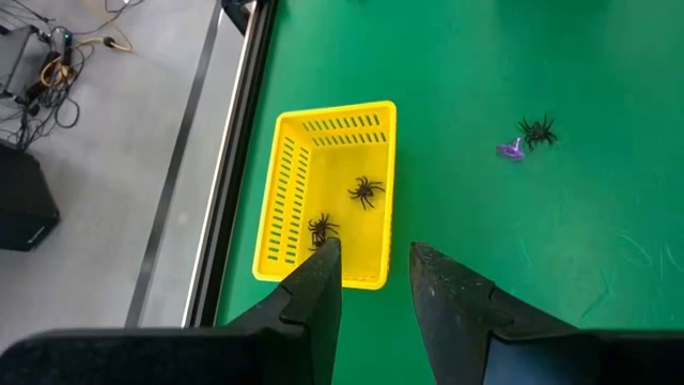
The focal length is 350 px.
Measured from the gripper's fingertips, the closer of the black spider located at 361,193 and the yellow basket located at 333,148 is the black spider.
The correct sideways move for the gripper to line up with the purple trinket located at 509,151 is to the right.
